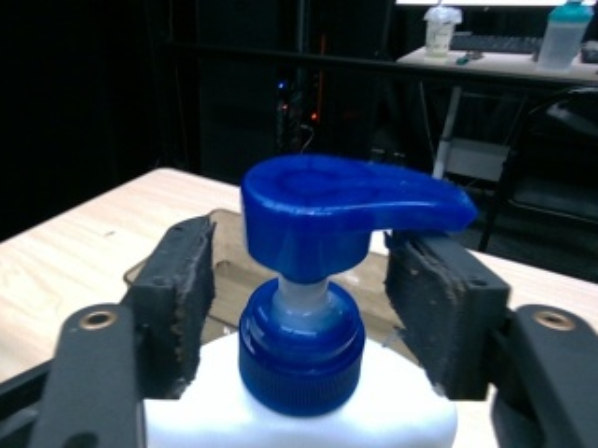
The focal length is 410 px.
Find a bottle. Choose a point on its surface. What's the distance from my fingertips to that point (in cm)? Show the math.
Where the fingertips would meet: pixel (298, 247), depth ≈ 11.2 cm
Bottle: pixel (559, 21), depth ≈ 99.5 cm
Ahead = object depth - fingertip depth = 99.5 - 11.2 = 88.3 cm
Right of the fingertips ≈ 71.5 cm
Down from the fingertips ≈ -50.6 cm
Straight-line distance = √(ahead² + right² + down²) = √(88.3² + 71.5² + (-50.6)²) = 124.4 cm
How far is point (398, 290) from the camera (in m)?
0.090
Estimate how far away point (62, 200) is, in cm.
148.9
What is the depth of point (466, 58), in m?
1.155
